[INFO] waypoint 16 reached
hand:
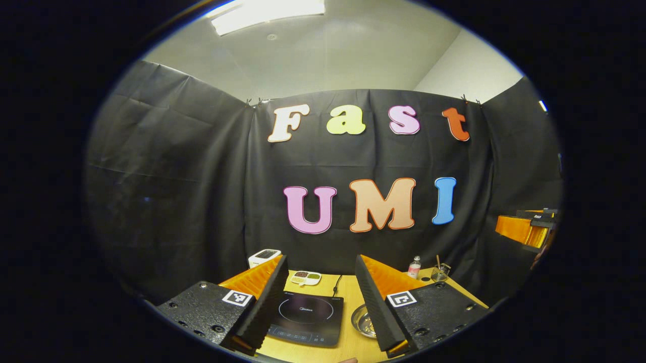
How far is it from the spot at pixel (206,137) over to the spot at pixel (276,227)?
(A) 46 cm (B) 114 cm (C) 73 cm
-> C
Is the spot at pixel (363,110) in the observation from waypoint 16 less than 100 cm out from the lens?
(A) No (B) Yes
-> B
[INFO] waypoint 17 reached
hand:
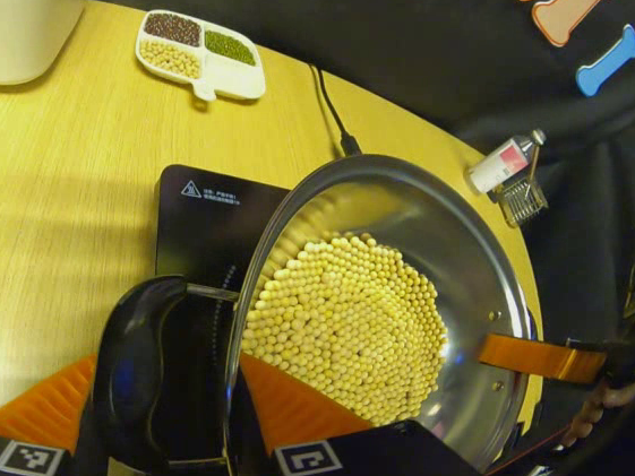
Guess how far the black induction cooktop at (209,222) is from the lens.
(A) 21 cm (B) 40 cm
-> A
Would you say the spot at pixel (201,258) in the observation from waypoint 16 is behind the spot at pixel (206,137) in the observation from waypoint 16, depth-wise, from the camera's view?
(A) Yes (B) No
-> B
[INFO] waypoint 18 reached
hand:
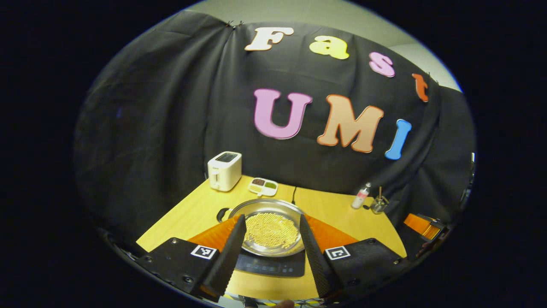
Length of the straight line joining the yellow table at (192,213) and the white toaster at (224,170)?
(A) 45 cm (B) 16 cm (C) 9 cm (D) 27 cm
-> D
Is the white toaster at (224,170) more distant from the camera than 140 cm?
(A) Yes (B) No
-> B
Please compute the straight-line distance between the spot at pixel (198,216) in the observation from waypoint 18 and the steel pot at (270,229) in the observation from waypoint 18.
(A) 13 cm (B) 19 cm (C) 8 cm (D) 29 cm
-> D
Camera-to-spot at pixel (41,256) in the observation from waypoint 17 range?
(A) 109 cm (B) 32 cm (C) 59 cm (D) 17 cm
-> D
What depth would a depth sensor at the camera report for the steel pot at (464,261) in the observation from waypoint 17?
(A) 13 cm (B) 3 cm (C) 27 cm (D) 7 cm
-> C
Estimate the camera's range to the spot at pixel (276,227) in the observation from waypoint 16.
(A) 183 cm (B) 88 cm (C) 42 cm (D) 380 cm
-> B
